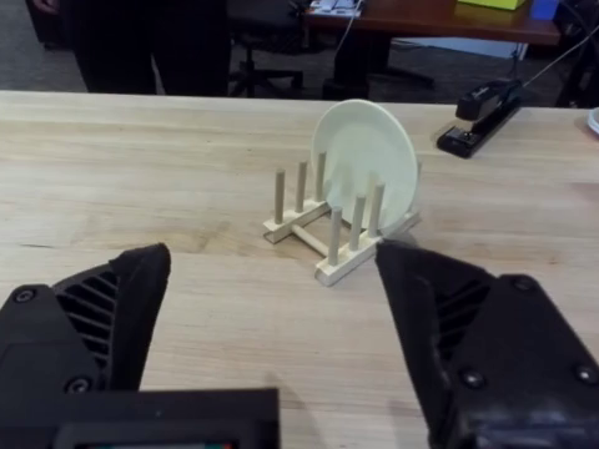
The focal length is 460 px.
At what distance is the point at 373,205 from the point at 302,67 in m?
2.69

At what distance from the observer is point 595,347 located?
34.8 centimetres

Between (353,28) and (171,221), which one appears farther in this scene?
(353,28)

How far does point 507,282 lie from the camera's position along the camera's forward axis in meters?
0.14

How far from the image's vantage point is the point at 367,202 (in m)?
0.40

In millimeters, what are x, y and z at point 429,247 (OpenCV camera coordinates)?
(117, 21, 421)

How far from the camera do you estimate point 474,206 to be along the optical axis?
47.0 cm

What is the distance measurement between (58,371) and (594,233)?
47.6 centimetres

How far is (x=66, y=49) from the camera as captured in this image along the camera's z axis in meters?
3.13

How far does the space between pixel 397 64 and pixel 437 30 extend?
1.78m

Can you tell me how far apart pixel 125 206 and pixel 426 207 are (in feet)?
0.99

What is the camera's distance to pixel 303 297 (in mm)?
369

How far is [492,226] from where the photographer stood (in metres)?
0.45

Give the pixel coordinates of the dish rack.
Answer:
(321, 231)

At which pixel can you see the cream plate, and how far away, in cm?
[365,160], 39.4 cm

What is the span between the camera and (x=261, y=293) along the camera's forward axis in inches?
14.57

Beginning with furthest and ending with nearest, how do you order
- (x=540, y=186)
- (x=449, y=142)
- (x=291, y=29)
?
(x=291, y=29) → (x=449, y=142) → (x=540, y=186)

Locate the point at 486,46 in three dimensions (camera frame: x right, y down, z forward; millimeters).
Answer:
(1244, -1193, 3122)

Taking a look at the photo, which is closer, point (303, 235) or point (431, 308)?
point (431, 308)
